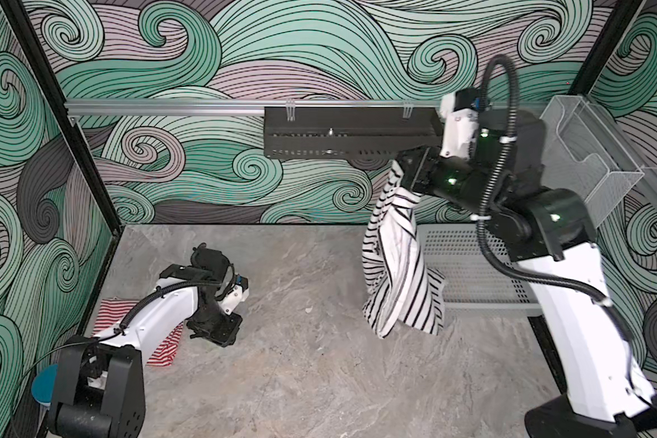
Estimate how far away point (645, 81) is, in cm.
78.2
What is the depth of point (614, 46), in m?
0.846
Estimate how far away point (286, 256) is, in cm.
116.1
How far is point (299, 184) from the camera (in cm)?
116.2
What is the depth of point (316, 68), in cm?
91.4
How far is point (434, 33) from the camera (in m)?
0.856
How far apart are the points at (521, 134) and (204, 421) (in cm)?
77.2
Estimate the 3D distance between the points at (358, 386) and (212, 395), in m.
0.326
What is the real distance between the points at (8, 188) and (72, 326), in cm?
39.3
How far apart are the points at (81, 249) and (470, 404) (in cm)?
103.2
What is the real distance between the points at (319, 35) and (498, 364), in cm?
83.1
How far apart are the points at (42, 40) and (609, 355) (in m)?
1.120
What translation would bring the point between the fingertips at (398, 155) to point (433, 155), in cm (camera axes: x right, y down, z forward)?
2.0, 2.6, -10.1
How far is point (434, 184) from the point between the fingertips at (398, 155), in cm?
11.6
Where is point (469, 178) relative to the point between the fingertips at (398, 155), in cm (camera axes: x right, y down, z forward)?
5.2, 6.4, -13.7
